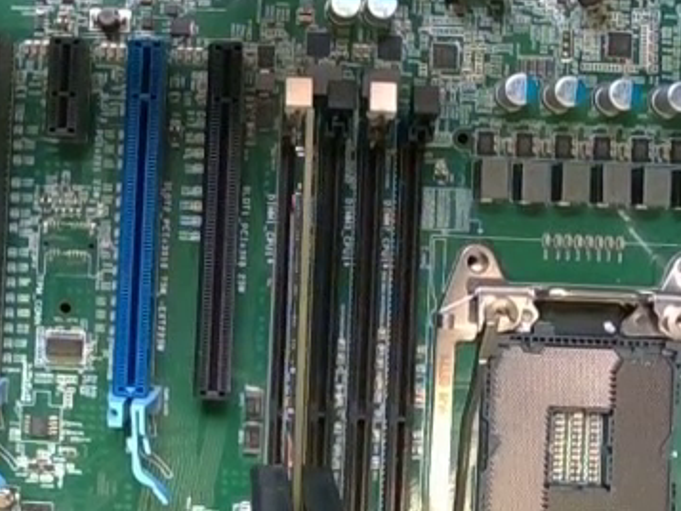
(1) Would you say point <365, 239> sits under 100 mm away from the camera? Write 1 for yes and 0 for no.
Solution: 0
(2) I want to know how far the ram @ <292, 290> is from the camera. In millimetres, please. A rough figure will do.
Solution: about 199 mm
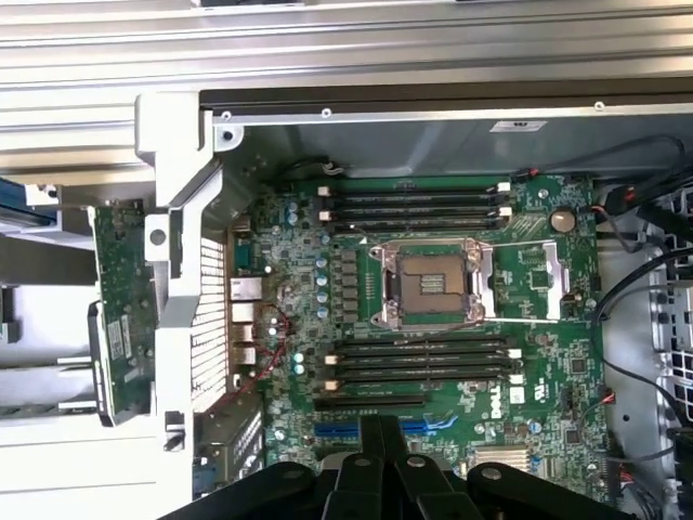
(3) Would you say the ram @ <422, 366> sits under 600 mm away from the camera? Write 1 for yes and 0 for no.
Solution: 1
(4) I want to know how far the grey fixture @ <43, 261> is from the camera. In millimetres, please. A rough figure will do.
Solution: about 284 mm
